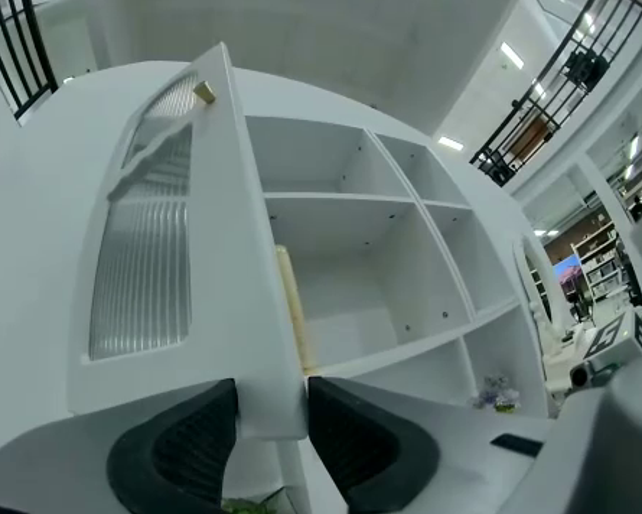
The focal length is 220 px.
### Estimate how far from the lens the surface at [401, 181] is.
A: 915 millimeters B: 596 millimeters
B

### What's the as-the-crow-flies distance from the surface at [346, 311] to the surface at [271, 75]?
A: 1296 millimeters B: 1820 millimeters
B

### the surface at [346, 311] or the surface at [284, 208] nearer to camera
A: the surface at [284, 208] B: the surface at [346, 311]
A

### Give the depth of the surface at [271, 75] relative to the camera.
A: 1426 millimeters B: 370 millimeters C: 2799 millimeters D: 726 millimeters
A

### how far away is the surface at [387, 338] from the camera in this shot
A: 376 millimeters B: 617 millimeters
B

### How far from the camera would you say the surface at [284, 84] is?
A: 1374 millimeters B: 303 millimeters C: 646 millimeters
A

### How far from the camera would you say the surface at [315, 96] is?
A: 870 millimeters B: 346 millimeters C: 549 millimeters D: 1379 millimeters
D

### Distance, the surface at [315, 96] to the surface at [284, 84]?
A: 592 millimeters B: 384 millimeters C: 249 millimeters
C

